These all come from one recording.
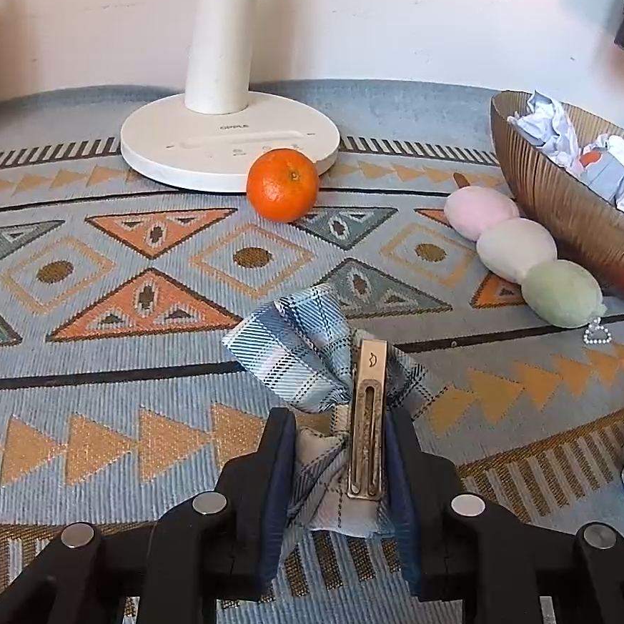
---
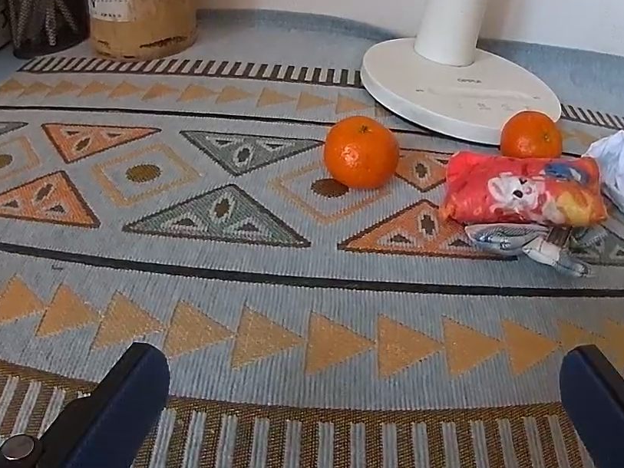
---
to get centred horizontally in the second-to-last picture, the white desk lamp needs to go right.
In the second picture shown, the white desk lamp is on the right.
